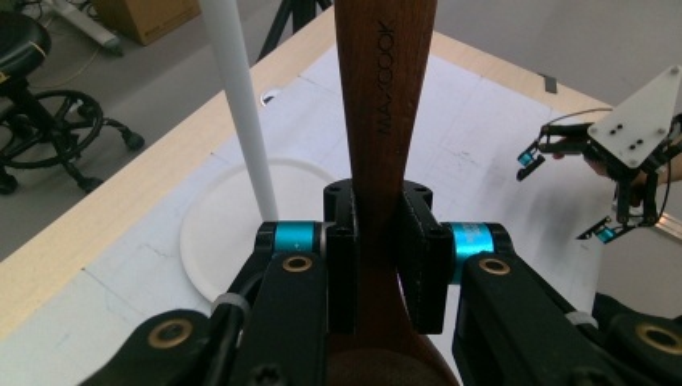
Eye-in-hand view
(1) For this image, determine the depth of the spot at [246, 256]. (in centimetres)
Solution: 39.0 cm.
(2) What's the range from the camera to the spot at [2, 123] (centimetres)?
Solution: 111.7 cm.
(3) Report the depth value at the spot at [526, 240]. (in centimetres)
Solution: 44.5 cm.
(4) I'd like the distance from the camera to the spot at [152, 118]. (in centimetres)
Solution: 133.0 cm.
